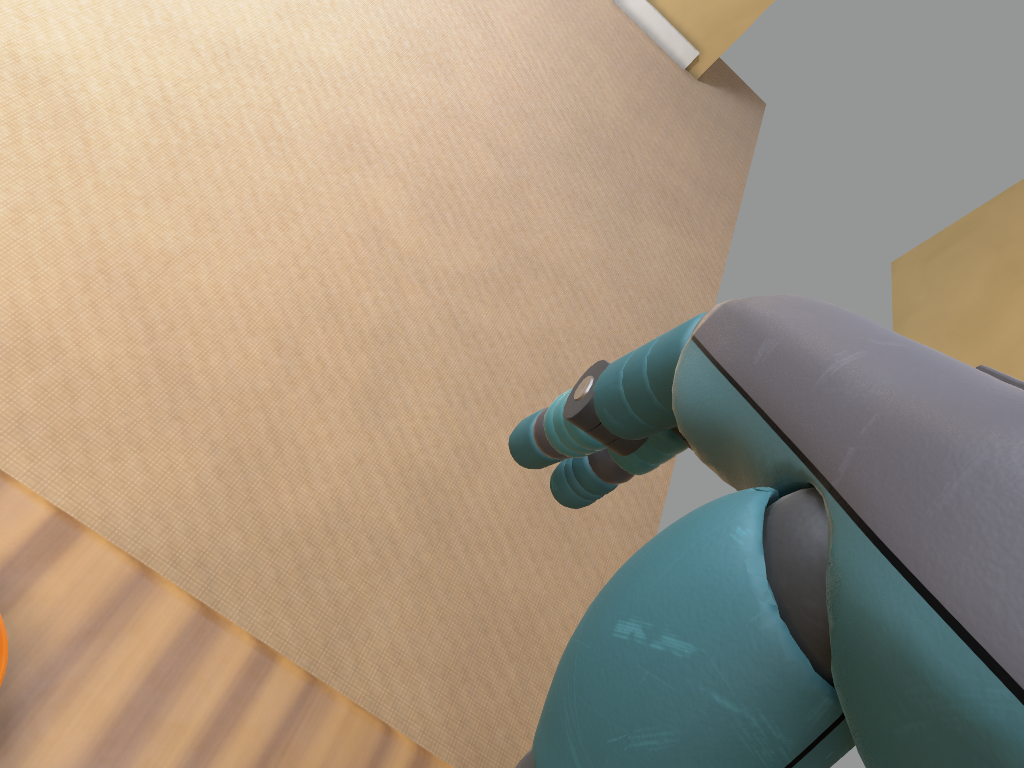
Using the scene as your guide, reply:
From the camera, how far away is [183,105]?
5.982 ft

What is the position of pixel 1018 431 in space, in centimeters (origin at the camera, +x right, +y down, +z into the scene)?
(4.3, 0.4, 6.6)

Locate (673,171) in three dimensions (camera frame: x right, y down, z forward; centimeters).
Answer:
(65.2, -85.7, 311.6)

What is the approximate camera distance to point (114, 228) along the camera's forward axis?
1.569m

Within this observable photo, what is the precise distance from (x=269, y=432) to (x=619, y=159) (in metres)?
1.876

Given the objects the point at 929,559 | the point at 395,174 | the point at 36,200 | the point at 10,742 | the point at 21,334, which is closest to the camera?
the point at 929,559

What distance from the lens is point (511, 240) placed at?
229.8 cm

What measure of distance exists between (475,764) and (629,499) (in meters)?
0.818

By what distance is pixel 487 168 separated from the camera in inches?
94.47

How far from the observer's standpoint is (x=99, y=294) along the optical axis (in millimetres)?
1485

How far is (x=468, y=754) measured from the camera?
1.475 meters

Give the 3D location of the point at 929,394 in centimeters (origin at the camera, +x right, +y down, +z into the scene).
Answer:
(4.2, 0.1, 7.8)

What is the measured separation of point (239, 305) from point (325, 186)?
0.470 meters

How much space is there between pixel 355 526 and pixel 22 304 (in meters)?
0.732

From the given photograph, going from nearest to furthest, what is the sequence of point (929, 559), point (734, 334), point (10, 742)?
point (929, 559), point (734, 334), point (10, 742)

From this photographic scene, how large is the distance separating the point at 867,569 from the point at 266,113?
2.130m

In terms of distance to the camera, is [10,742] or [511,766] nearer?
[10,742]

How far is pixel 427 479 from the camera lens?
5.642 ft

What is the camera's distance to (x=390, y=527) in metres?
1.609

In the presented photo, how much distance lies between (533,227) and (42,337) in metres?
1.414

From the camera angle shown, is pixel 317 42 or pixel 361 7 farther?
pixel 361 7

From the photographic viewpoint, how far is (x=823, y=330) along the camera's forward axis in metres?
0.102

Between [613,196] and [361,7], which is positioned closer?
[361,7]
